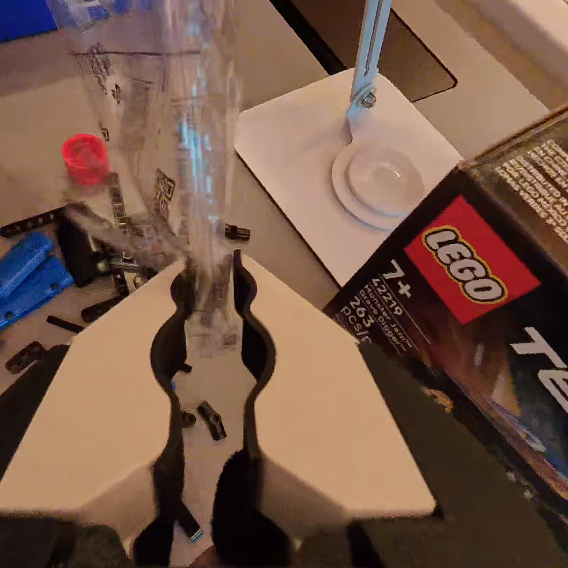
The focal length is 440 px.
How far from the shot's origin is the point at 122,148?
190mm

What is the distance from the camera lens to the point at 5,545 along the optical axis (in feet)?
0.169

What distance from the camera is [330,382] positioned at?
3.42 inches

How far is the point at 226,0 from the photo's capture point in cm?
10.9

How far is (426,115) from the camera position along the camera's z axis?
0.421 m

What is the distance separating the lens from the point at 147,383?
80 millimetres

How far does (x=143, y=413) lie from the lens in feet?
0.243
